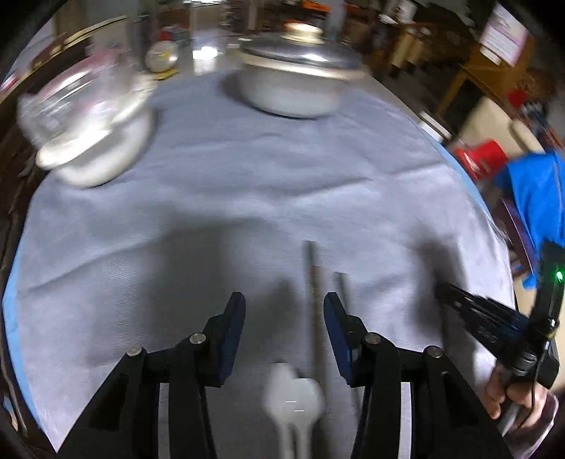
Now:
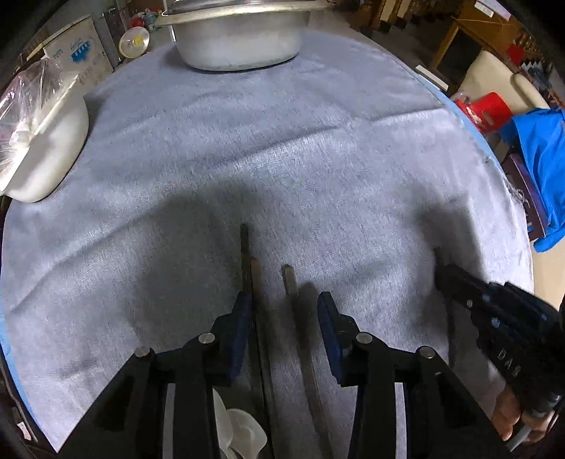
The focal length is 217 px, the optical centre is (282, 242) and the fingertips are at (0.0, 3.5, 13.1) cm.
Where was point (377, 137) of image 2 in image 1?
[396, 187]
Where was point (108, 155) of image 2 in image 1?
[177, 164]
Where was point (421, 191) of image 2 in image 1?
[425, 229]
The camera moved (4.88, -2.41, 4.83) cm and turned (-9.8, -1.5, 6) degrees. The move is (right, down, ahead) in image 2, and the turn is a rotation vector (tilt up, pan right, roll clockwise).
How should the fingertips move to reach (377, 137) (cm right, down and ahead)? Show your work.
In image 1: (396, 187)
Lens distortion: too large to triangulate
Depth by eye ≈ 16.9 cm
Right of the camera ≈ 8.8 cm
Down from the camera ≈ -9.7 cm
From the fingertips = (right, down, depth) − fingertips = (8.8, -9.7, 16.9) − (0.0, 3.5, 13.1) = (8.8, -13.2, 3.8) cm
If I closed now, would that point be between the fingertips? no
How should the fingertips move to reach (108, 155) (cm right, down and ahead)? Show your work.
In image 1: (177, 164)
Lens distortion: too large to triangulate
Depth by eye ≈ 14.9 cm
Right of the camera ≈ -17.1 cm
Down from the camera ≈ -8.6 cm
From the fingertips = (right, down, depth) − fingertips = (-17.1, -8.6, 14.9) − (0.0, 3.5, 13.1) = (-17.1, -12.1, 1.8) cm
If I closed now, would that point be between the fingertips? no
